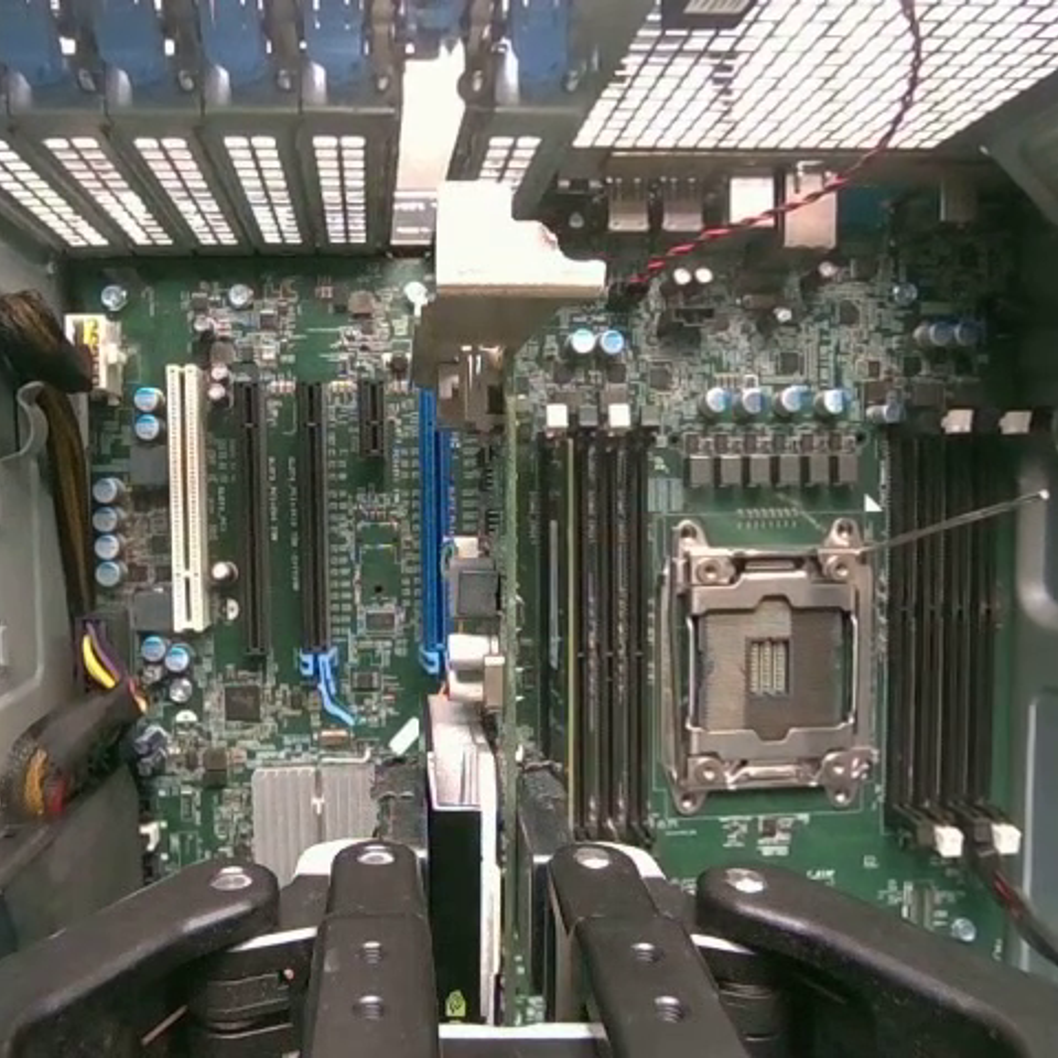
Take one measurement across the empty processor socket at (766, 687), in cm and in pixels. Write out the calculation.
Actual span ≈ 8.4 cm
Endpoints: (765, 548), (768, 789)
Apparent span = sqrt((768 - 765)^2 + (789 - 548)^2) = 241 px
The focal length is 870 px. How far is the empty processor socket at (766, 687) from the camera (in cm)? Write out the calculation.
Distance = focal length * actual span / apparent span = 870 * 8.4 / 241 = 30.3 cm
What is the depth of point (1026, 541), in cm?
30.4
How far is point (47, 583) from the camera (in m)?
0.27
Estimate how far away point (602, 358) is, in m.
0.29
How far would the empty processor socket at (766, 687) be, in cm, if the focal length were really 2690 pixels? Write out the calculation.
Distance = focal length * actual span / apparent span = 2690 * 8.4 / 241 = 93.8 cm
